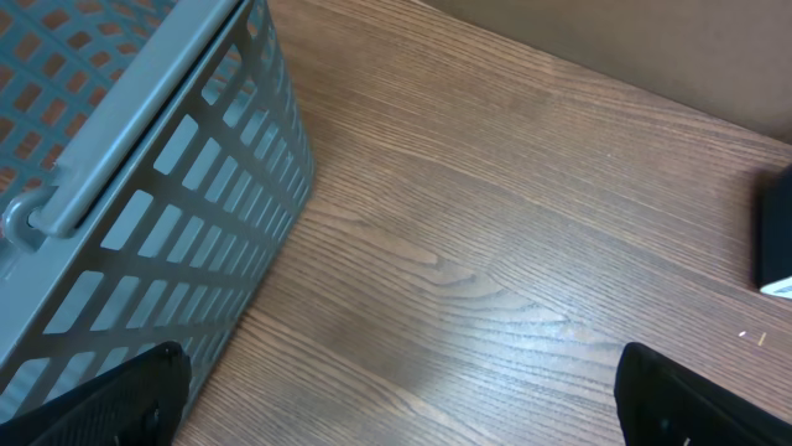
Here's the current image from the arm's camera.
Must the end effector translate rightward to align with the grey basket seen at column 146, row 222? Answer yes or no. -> no
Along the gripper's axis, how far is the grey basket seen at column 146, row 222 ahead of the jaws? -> about 76 mm
